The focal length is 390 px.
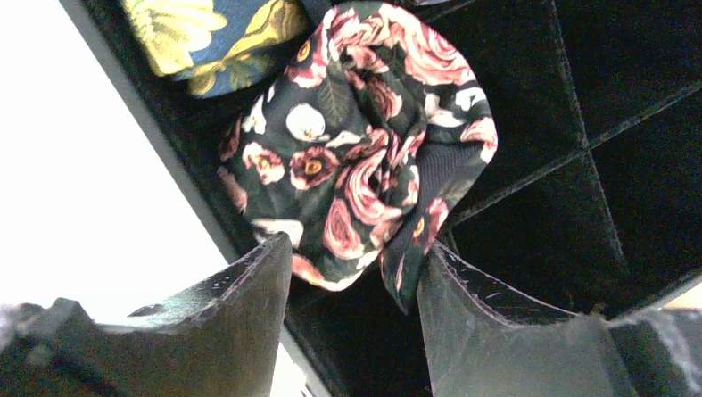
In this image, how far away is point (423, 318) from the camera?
128 mm

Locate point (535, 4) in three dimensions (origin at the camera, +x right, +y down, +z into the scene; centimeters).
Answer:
(7.9, -8.3, 16.2)

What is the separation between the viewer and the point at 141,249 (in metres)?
0.197

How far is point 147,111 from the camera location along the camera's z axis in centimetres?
11.6

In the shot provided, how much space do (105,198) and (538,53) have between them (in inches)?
8.51

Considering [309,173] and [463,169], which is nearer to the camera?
[463,169]

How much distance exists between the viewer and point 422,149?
140 mm

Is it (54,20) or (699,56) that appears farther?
(699,56)

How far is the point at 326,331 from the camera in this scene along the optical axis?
0.173 meters

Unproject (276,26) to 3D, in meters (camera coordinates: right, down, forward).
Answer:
(-0.022, -0.050, 0.111)

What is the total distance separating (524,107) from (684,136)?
0.092 metres

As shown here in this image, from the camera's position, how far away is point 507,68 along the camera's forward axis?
7.24 inches

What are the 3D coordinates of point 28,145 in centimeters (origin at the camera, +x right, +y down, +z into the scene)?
(-14.7, -2.4, 17.3)

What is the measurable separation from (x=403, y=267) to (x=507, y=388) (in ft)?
0.210

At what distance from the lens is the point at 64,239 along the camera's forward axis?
18.7 cm

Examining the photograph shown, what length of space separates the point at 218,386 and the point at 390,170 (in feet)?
0.293

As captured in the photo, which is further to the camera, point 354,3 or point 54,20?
point 54,20

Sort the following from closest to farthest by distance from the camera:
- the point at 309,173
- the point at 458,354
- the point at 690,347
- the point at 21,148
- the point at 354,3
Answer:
the point at 690,347
the point at 458,354
the point at 354,3
the point at 309,173
the point at 21,148

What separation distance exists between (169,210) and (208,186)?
8.2cm

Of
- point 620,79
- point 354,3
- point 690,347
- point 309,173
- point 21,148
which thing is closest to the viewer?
point 690,347

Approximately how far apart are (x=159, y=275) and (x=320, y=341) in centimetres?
10.0

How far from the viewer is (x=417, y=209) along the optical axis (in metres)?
0.127

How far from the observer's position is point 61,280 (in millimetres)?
192
